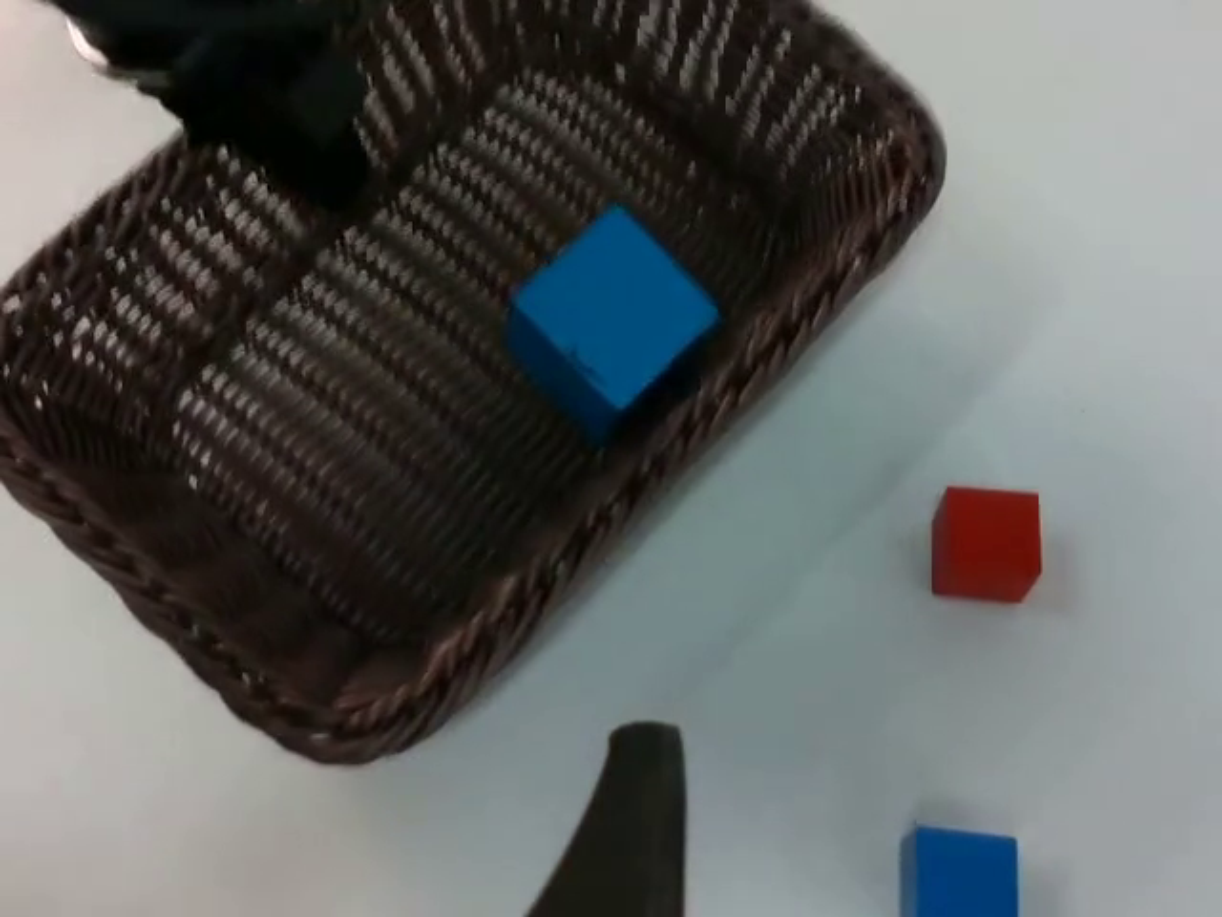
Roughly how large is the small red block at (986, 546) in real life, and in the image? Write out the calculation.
Actual size ~ 3.7 cm
Opposite edges: (983, 598), (991, 490)
Apparent size = sqrt((991 - 983)**2 + (598 - 490)**2) = 108 px
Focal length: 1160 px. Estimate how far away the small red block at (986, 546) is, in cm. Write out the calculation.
Distance = focal length * actual size / apparent size = 1160 * 3.7 / 108 = 39.7 cm
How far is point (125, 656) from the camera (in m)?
0.40
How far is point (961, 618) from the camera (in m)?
0.39
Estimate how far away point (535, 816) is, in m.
0.37
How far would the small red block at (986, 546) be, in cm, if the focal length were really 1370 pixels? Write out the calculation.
Distance = focal length * actual size / apparent size = 1370 * 3.7 / 108 = 46.9 cm
